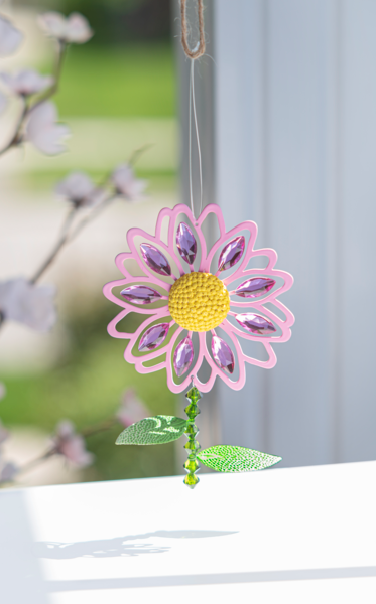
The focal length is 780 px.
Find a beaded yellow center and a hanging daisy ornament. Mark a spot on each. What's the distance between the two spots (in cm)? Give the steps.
Beaded yellow center: pixel (199, 301), depth ~ 43.9 cm
Hanging daisy ornament: pixel (198, 321), depth ~ 44.0 cm
Difference in the image plane ~ 1.1 cm
Depth difference = 44.0 - 43.9 = 0.1 cm
Distance = sqrt(difference in the image plane**2 + depth difference**2) = sqrt(1.1**2 + 0.1**2) = 1.1 cm
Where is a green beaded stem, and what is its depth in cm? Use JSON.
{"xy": [192, 438], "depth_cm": 46.4}
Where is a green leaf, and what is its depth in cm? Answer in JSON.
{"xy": [236, 459], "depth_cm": 45.6}
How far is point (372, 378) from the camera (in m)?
0.689
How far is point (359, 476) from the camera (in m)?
0.535
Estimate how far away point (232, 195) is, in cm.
65.5
